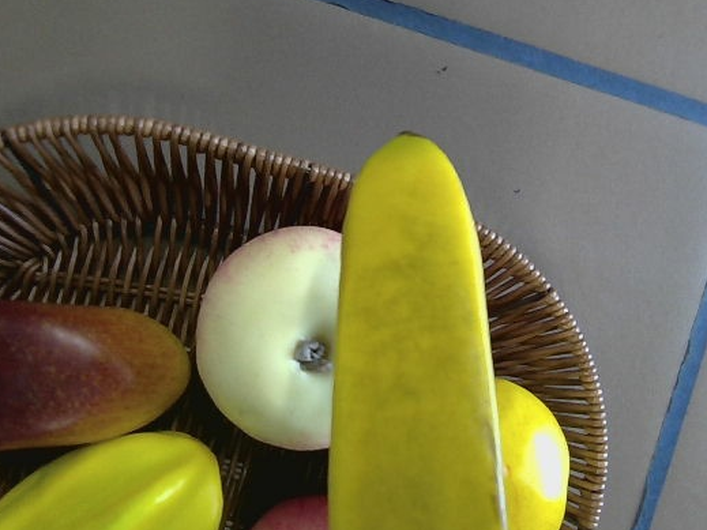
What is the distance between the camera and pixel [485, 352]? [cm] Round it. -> Approximately 12cm.
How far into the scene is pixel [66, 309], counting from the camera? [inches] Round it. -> Approximately 9in.
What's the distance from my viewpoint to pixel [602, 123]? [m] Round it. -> Approximately 0.29m.
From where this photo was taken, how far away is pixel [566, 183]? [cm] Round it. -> Approximately 29cm.
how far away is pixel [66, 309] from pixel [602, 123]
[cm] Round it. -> Approximately 24cm.
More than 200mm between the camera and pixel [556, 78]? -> Yes.
